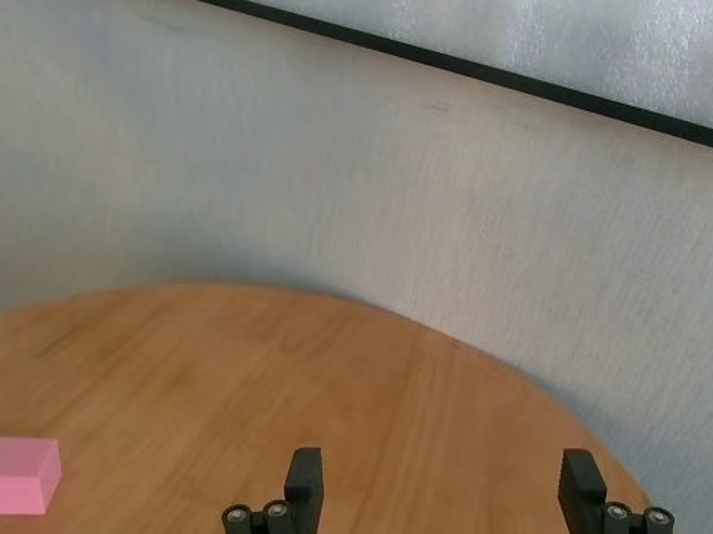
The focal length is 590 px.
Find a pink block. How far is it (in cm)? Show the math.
Position in the image: (21, 471)
Edges: (17, 438), (17, 514)
Size in pixels = 514 - 438 = 76 px
Real size ≈ 4.1 cm
Distance from the camera = focal length × real size / size in pixels = 590 × 4.1 / 76 = 31.8 cm
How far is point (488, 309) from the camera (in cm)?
54.6
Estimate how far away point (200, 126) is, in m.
0.605
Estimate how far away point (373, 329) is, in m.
0.560
